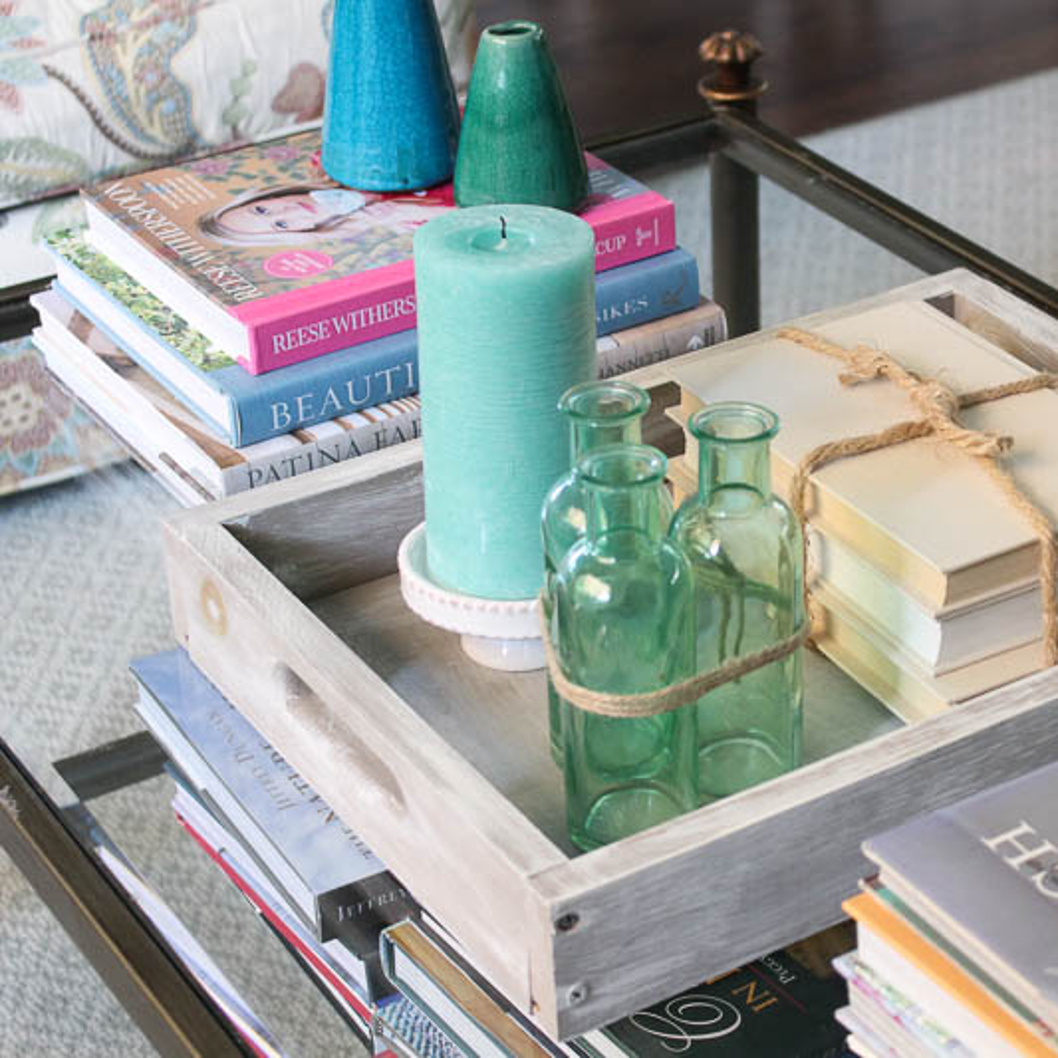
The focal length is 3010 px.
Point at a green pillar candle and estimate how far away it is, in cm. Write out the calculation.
Location: (497, 384)
Edge pixels: (481, 594), (513, 209)
Apparent size = √((513 − 481)² + (594 − 209)²) = 386 px
Actual size ≈ 14.6 cm
Depth = focal length × actual size / apparent size = 3010 × 14.6 / 386 = 113.8 cm
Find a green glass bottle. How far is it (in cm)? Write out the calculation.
Location: (626, 652)
Edge pixels: (622, 445), (626, 834)
Apparent size = √((626 − 622)² + (834 − 445)²) = 389 px
Actual size ≈ 13.9 cm
Depth = focal length × actual size / apparent size = 3010 × 13.9 / 389 = 107.6 cm
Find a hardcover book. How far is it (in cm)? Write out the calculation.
Location: (304, 245)
Edge pixels: (102, 245), (673, 239)
Apparent size = √((673 − 102)² + (245 − 239)²) = 571 px
Actual size ≈ 27.2 cm
Depth = focal length × actual size / apparent size = 3010 × 27.2 / 571 = 143.4 cm
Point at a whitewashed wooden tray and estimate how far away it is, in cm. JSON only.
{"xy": [505, 789], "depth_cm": 114.5}
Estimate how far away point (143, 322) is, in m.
1.398
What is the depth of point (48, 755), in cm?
130.7
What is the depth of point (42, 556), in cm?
146.6
